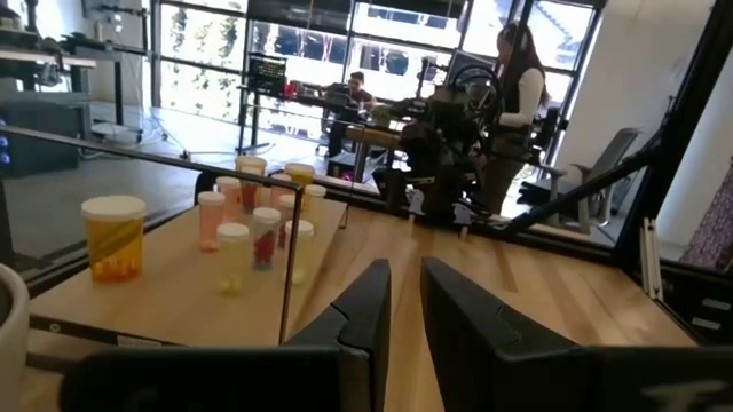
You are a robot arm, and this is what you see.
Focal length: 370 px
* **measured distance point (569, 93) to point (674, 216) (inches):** 60
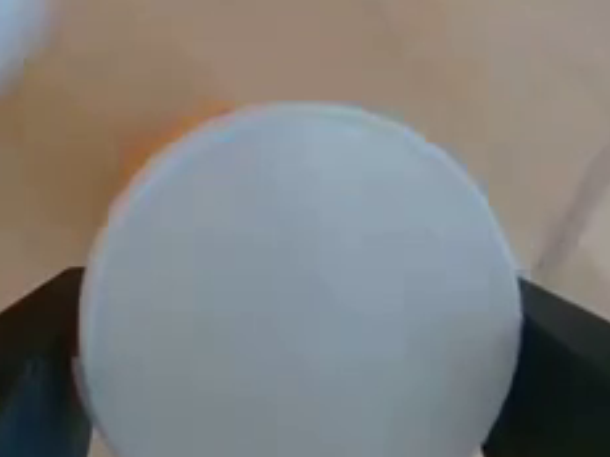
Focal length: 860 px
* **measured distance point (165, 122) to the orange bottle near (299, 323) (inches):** 3
